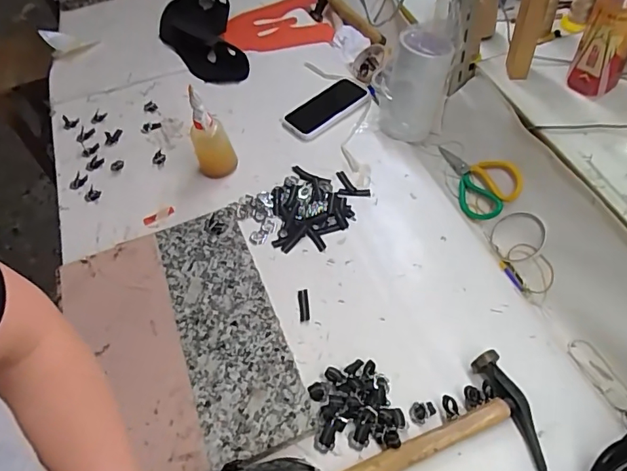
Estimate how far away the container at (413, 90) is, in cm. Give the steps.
Edges: (441, 29), (390, 137)
Actual size parallel to the image plane ≈ 20.5 cm
Apparent size = √((441 - 390)² + (137 - 29)²) = 119 px
Focal length ≈ 490 px
Depth = focal length · actual size / apparent size = 490 · 20.5 / 119 = 84.4 cm
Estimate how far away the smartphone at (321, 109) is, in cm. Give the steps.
Edges: (292, 132), (361, 86)
Actual size parallel to the image plane ≈ 16.0 cm
Apparent size = √((361 - 292)² + (132 - 86)²) = 83 px
Depth = focal length · actual size / apparent size = 490 · 16.0 / 83 = 94.5 cm
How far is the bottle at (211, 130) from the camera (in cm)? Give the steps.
Edges: (191, 85), (219, 178)
Actual size parallel to the image plane ≈ 16.2 cm
Apparent size = √((219 - 191)² + (178 - 85)²) = 97 px
Depth = focal length · actual size / apparent size = 490 · 16.2 / 97 = 81.8 cm
